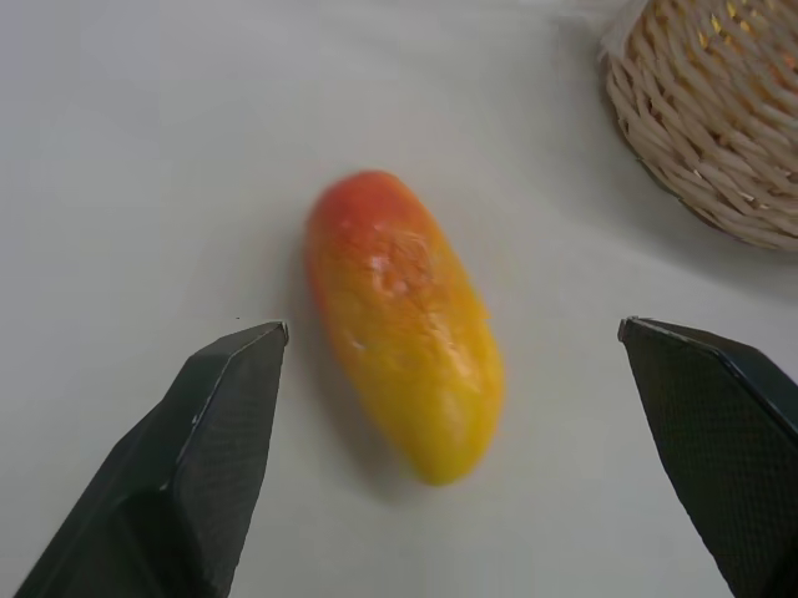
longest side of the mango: 11.3 centimetres
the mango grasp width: 5.5 centimetres
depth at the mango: 16.3 centimetres
